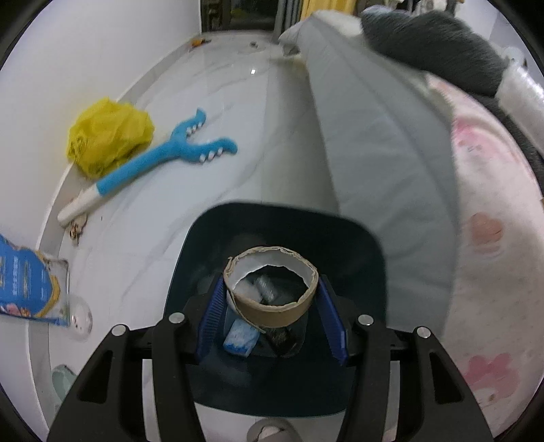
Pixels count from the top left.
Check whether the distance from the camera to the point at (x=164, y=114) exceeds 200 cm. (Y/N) N
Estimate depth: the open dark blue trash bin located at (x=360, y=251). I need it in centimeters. 24.5 cm
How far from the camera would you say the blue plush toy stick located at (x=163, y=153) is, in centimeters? 57.3 cm
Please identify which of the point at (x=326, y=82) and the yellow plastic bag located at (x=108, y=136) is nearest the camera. the point at (x=326, y=82)
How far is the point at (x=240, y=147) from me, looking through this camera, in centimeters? 65.3 cm
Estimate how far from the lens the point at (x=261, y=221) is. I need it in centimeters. 25.8 cm
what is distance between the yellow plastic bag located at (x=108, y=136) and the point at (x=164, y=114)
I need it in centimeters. 32.4 cm
